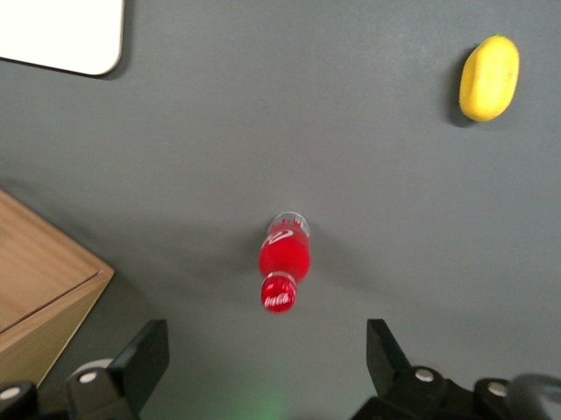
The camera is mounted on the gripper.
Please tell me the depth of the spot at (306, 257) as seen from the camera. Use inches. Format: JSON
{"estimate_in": 13.1}
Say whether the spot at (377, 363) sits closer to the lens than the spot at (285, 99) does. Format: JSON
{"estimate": true}
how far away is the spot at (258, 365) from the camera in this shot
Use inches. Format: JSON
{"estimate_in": 19.5}
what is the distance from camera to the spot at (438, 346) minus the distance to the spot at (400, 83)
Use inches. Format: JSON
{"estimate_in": 2.9}
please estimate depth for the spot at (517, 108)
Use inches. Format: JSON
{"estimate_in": 15.6}
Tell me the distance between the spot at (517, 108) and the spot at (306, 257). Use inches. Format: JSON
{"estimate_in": 12.2}
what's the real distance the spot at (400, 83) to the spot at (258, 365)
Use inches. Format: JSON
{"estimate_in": 16.9}
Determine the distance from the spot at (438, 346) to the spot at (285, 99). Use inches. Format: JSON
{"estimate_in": 15.6}
